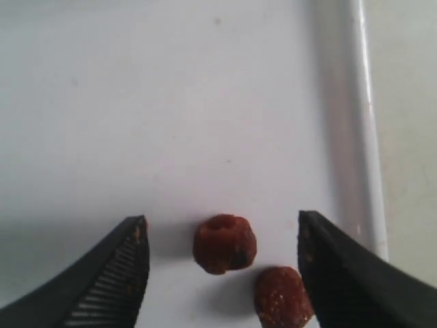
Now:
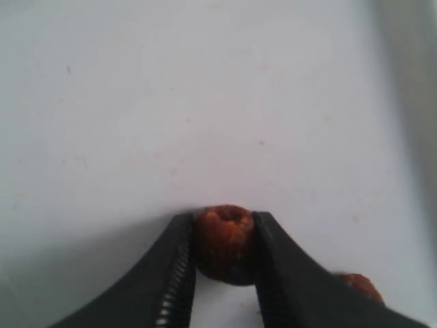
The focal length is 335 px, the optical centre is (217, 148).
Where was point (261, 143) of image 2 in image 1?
[219, 157]
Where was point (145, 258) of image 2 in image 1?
on the gripper
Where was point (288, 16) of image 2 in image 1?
[251, 66]
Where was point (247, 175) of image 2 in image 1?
[205, 181]
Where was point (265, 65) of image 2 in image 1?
[230, 99]
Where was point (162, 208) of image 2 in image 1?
[131, 202]
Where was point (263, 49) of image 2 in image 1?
[230, 86]
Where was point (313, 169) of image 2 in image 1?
[254, 181]
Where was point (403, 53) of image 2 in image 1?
[325, 106]
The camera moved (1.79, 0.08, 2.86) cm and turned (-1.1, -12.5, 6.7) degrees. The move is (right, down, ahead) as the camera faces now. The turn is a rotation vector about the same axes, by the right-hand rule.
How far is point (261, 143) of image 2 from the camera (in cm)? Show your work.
Match in image 1: (219, 157)
Lens distortion: small
Corrected for the turn = (219, 157) rotated by (1.1, 12.5, -6.7) degrees = (294, 146)
Disparity in x = 294 − 261 = 33 px
Pixels from centre = 294 − 217 = 77 px
Depth = (focal length × move right − pixels from centre × move ahead) ÷ disparity = (335 × 1.79 − 77 × 2.86) ÷ 33 = (599.65 − 220.22) ÷ 33 = 379.43 ÷ 33 = 11.5 cm
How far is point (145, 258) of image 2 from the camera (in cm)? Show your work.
Match in image 1: it moves with the camera, so can't triangulate
Depth by eye ≈ 8.7 cm
